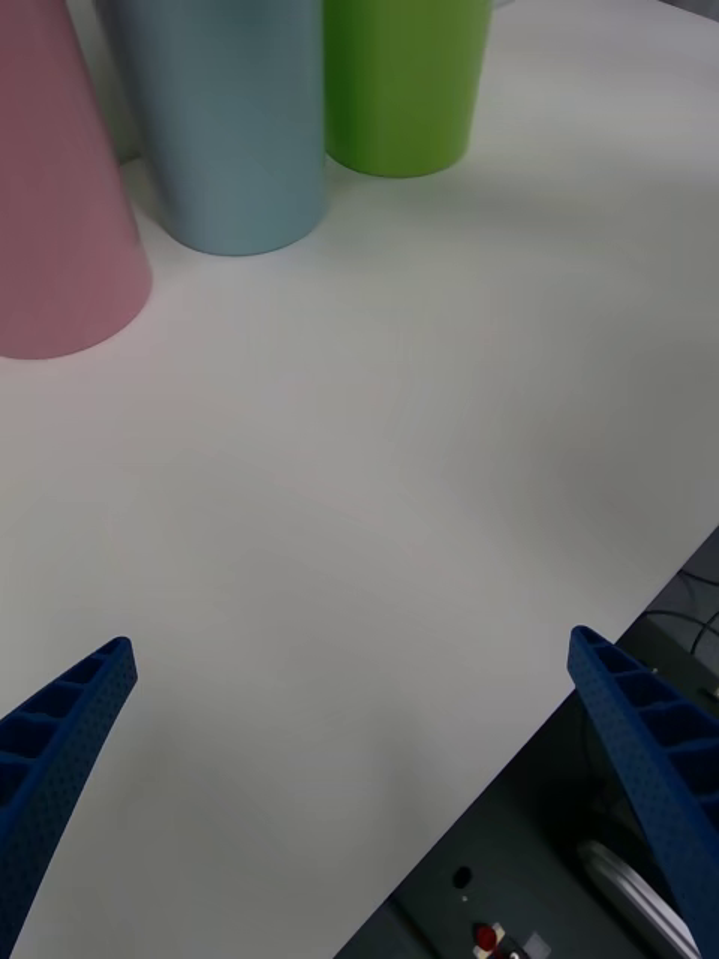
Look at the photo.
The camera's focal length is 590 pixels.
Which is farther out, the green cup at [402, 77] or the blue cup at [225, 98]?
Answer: green cup
